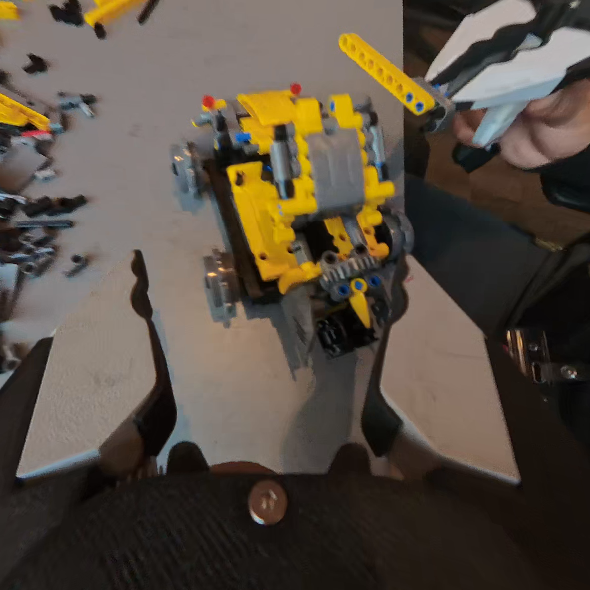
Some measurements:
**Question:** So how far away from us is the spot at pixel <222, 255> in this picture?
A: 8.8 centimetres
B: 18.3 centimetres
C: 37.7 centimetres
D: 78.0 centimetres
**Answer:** B: 18.3 centimetres

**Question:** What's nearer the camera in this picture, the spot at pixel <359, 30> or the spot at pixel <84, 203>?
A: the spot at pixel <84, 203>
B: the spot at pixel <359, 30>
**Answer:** A: the spot at pixel <84, 203>

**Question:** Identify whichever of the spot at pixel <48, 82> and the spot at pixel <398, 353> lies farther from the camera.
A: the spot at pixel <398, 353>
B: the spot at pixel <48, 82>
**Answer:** B: the spot at pixel <48, 82>

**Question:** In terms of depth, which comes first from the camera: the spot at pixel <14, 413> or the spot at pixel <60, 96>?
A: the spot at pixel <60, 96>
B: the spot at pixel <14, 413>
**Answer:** B: the spot at pixel <14, 413>

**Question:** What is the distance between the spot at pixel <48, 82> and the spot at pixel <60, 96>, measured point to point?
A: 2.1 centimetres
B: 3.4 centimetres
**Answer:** A: 2.1 centimetres

